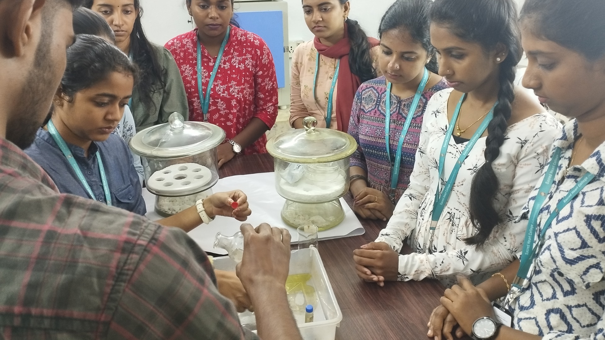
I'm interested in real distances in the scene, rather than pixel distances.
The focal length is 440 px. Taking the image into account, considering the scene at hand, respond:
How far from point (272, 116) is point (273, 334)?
1.72 m

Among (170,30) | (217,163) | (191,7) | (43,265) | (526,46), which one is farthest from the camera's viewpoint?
(170,30)

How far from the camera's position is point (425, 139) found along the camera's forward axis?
1506 mm

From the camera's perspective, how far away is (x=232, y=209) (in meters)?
1.47

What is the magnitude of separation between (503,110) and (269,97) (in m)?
1.34

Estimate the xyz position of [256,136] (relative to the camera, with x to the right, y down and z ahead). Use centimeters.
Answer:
(-24, -18, 234)

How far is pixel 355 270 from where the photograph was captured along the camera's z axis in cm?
130

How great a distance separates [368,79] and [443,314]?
150cm

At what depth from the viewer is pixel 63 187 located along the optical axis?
4.08ft

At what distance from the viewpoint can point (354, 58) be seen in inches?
90.4

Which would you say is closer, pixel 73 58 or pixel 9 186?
pixel 9 186

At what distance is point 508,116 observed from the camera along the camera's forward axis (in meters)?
1.26

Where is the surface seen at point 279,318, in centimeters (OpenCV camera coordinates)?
(-4, 25, 75)

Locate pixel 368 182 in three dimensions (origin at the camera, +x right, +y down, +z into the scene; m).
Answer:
(0.29, 0.05, 1.91)

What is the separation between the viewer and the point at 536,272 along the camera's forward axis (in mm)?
1052

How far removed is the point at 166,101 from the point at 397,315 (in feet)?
4.88

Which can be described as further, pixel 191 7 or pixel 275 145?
pixel 191 7

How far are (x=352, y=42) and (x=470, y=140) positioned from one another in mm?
1209

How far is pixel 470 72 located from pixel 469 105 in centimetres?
13

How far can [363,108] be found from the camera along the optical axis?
6.21 feet

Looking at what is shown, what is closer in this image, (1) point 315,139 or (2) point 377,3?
(1) point 315,139

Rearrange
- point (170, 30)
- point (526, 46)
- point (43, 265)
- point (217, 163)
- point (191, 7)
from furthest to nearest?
1. point (170, 30)
2. point (191, 7)
3. point (217, 163)
4. point (526, 46)
5. point (43, 265)

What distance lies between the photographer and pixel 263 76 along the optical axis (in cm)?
230
